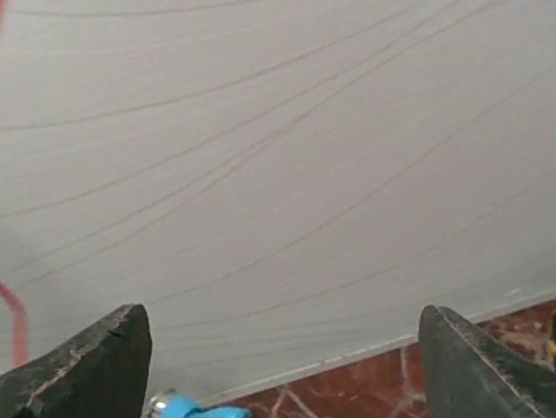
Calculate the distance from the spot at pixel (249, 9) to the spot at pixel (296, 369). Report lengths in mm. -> 345
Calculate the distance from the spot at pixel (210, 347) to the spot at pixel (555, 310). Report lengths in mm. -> 332
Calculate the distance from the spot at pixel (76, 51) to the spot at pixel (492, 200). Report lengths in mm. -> 394
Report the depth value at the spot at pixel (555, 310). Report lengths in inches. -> 24.1
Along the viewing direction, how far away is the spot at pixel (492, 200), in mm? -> 632
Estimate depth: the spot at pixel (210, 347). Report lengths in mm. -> 650
